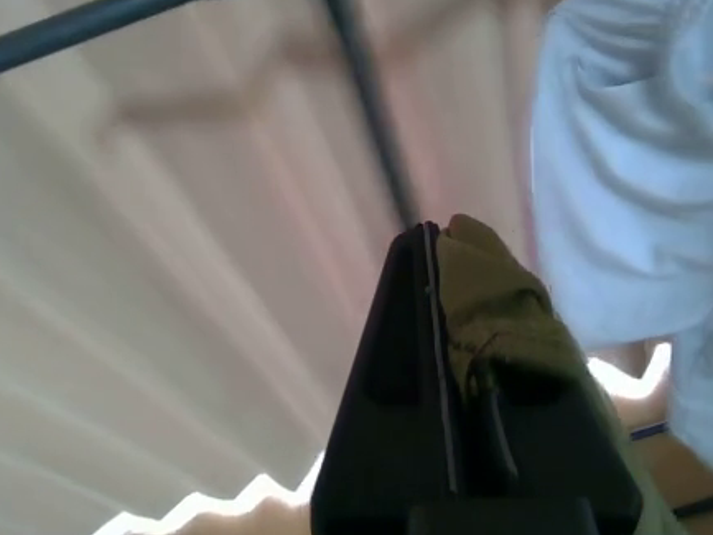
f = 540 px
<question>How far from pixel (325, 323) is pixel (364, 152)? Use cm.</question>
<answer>Approx. 34.4 cm.</answer>
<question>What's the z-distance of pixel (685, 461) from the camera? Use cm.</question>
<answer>Approx. 102.7 cm.</answer>
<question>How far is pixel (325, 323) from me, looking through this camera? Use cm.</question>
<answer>Approx. 90.0 cm.</answer>
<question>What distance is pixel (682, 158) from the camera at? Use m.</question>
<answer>Approx. 0.497 m.</answer>
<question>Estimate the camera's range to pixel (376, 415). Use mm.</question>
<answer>Approx. 86 mm.</answer>
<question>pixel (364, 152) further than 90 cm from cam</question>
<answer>No.</answer>
